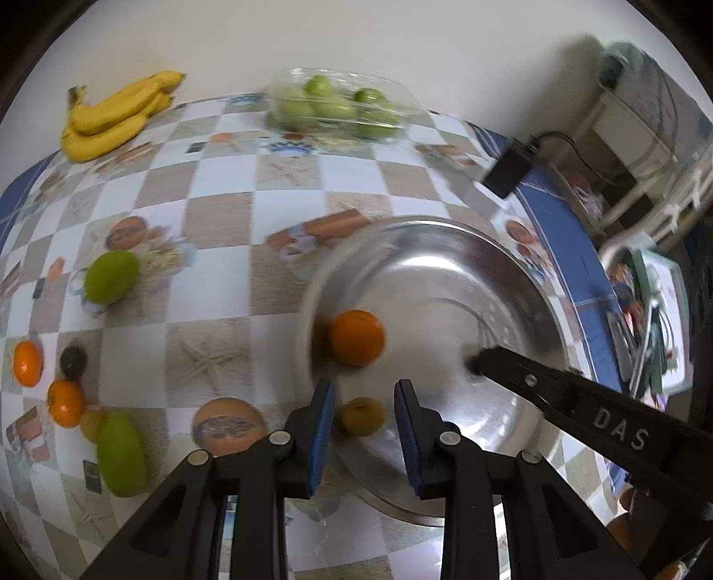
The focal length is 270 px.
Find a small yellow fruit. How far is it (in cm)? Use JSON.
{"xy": [362, 416], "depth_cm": 15.3}
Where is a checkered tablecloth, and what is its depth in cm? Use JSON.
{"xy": [214, 214], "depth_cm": 20.1}
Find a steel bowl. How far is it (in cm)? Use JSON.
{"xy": [513, 268], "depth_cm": 22.4}
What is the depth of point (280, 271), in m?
0.197
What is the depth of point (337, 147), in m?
0.271
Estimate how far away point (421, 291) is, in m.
0.218
